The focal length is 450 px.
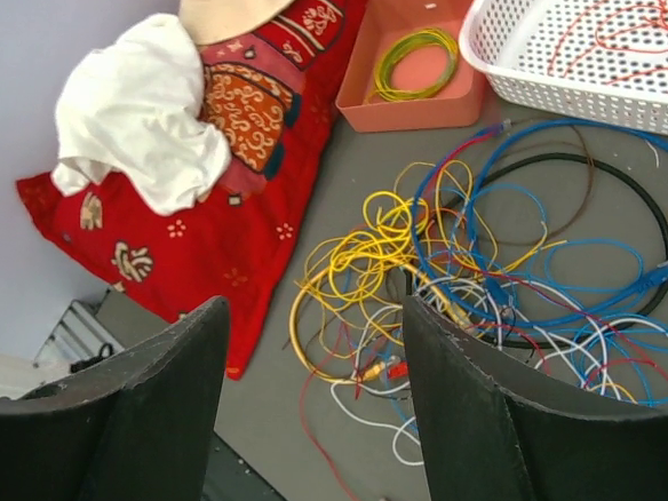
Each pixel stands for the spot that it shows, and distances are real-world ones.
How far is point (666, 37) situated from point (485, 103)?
0.642ft

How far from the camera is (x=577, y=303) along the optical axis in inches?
16.96

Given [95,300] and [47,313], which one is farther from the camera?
[95,300]

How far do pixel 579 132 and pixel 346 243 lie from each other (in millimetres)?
297

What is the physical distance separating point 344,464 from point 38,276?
2.025 feet

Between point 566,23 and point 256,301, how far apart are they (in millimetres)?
530

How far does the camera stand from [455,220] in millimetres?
522

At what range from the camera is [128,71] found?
21.88 inches

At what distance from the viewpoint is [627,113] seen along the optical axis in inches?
17.30

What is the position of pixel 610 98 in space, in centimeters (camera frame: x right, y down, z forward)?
(26.6, -14.6, 42.9)

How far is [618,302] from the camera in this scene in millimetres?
409

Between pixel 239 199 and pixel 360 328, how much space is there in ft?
0.756

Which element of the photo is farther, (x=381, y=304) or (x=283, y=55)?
(x=283, y=55)

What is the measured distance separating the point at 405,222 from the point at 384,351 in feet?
0.515

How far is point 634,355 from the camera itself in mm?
395

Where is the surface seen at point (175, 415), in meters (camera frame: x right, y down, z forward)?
(-0.033, 0.034, 0.091)

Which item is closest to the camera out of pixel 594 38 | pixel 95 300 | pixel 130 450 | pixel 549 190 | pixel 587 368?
pixel 130 450

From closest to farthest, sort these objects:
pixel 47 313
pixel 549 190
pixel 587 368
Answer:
pixel 587 368, pixel 549 190, pixel 47 313

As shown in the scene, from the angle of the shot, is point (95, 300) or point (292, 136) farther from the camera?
point (95, 300)

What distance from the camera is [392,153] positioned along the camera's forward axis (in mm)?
609

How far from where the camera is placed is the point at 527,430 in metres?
0.061

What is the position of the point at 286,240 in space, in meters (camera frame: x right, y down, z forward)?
(-0.064, -0.013, 0.607)

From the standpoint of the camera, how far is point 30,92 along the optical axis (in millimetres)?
658
